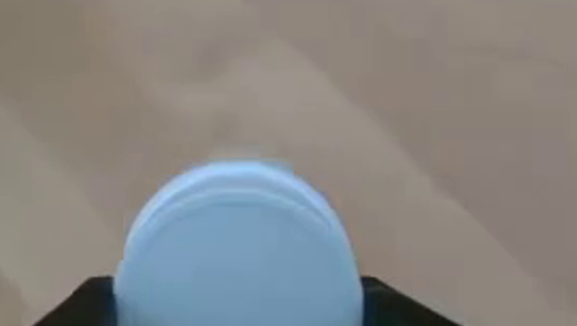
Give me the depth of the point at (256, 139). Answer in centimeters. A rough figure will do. 26 centimetres.
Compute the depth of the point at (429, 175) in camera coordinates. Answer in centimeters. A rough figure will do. Looks like 25 centimetres.
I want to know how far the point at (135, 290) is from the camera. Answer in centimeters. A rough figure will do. Estimated at 9 centimetres.
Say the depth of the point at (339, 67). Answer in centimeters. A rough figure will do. It's 26 centimetres away.
